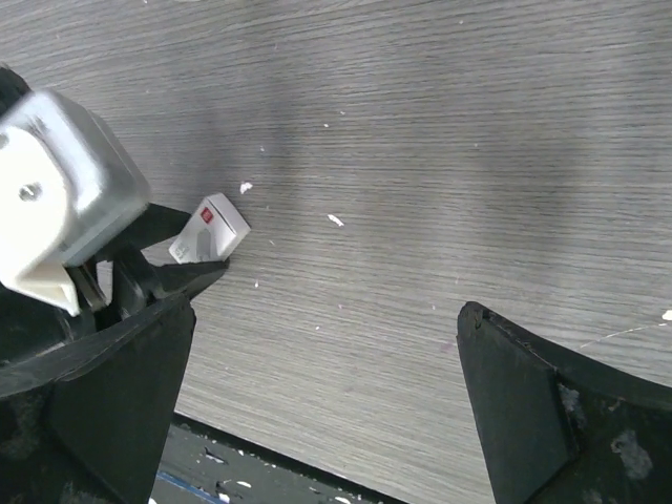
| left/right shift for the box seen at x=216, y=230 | 6.8 cm to the left |
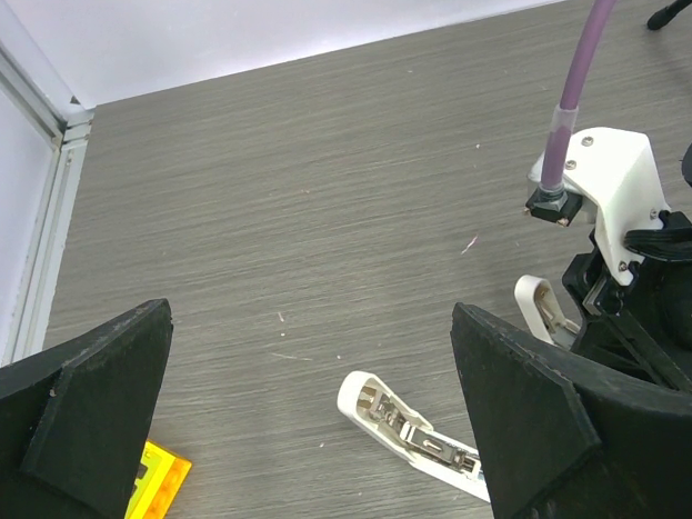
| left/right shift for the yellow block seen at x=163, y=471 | 11.3 cm to the left |
